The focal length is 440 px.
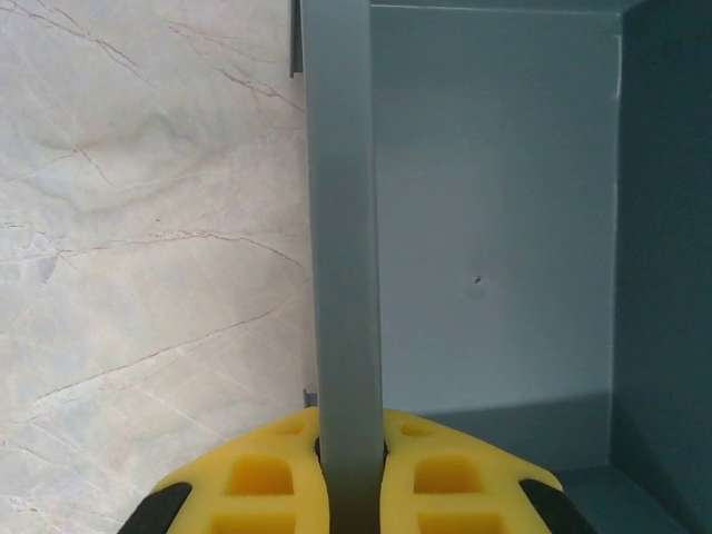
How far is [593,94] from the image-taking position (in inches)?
7.20

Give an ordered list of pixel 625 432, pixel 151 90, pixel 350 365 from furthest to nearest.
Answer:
pixel 625 432 → pixel 151 90 → pixel 350 365

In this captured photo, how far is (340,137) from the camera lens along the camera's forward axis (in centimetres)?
6.4

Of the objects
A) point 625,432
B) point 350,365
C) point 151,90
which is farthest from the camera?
point 625,432

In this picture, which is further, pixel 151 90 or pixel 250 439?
pixel 151 90

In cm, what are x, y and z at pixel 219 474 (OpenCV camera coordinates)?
(-2.0, 3.1, 6.6)

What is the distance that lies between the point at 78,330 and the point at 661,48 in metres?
0.252

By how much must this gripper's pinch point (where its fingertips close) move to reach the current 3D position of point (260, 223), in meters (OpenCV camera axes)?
(-0.037, -0.054, 0.085)

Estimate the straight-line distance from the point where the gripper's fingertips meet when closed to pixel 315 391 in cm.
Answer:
9.6

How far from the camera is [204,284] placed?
0.177 meters

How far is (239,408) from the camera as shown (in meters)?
0.183

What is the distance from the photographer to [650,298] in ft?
0.573

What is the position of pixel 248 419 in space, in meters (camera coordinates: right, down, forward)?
(-0.043, 0.064, 0.184)

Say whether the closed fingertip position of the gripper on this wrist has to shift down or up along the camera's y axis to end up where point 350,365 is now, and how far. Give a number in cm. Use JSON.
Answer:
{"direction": "up", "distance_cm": 2.0}

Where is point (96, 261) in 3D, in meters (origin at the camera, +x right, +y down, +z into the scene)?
(-0.100, -0.003, 0.171)

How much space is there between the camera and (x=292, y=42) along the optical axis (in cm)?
17.1

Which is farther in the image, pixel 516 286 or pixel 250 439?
pixel 516 286

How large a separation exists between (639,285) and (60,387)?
24.0 centimetres

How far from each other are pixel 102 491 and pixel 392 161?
18.1cm

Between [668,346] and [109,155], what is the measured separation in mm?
229

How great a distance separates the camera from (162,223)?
17.3 centimetres

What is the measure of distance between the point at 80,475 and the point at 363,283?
0.588 feet

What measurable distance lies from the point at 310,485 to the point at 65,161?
165 mm

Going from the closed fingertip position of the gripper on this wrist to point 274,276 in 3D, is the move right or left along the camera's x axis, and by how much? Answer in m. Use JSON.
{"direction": "left", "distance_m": 0.032}

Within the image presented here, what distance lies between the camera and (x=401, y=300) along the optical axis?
0.181 m

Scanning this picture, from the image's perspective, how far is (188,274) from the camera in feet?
0.577
